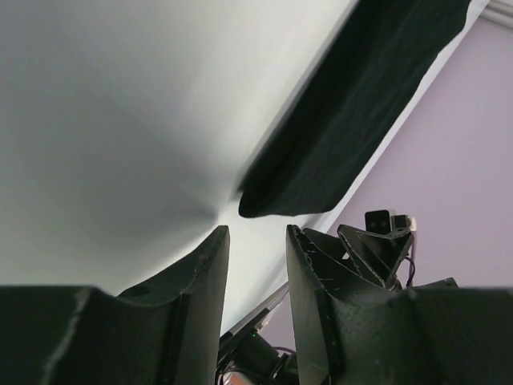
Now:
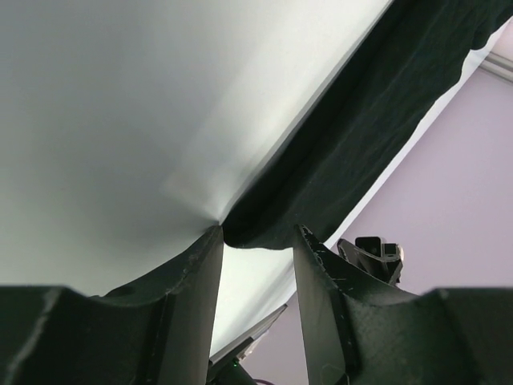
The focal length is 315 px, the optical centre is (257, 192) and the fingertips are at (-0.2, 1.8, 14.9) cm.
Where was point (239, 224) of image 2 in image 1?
[251, 195]
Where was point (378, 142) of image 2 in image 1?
[383, 100]
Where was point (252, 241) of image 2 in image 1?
[266, 208]
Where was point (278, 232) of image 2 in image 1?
[290, 198]
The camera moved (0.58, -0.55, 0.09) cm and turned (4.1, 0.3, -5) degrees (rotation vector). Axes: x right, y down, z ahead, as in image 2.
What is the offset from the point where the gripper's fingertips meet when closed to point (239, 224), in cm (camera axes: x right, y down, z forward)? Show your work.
Same point in image 1: (251, 195)
Lens distortion: small
Without the rotation = (251, 195) rotated by (-4.1, -0.3, 5) degrees = (248, 217)
Disparity in x = 248 − 239 = 9 px, too small to triangulate
Depth by eye ≈ 16.6 cm
Right of the camera = (x − centre x) × depth ÷ focal length = (239 − 257) × 16.6 ÷ 315 = -0.9 cm
Down from the camera = (y − centre y) × depth ÷ focal length = (224 − 192) × 16.6 ÷ 315 = 1.7 cm
From the fingertips = (right, down, depth) − fingertips = (-0.9, 1.7, 16.6) − (-0.2, 1.8, 14.9) = (-0.7, -0.1, 1.7) cm
Is that point where the fingertips would close? maybe
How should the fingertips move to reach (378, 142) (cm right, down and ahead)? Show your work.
Same point in image 1: (383, 100)
Lens distortion: small
Without the rotation = (383, 100) rotated by (-4.1, -0.3, 5) degrees = (385, 135)
Disparity in x = 385 − 378 = 7 px, too small to triangulate
Depth by eye ≈ 24.9 cm
Right of the camera = (x − centre x) × depth ÷ focal length = (378 − 257) × 24.9 ÷ 315 = 9.6 cm
Down from the camera = (y − centre y) × depth ÷ focal length = (142 − 192) × 24.9 ÷ 315 = -4.0 cm
From the fingertips = (right, down, depth) − fingertips = (9.6, -4.0, 24.9) − (-0.2, 1.8, 14.9) = (9.8, -5.8, 10.0) cm
Is that point where the fingertips would close? no
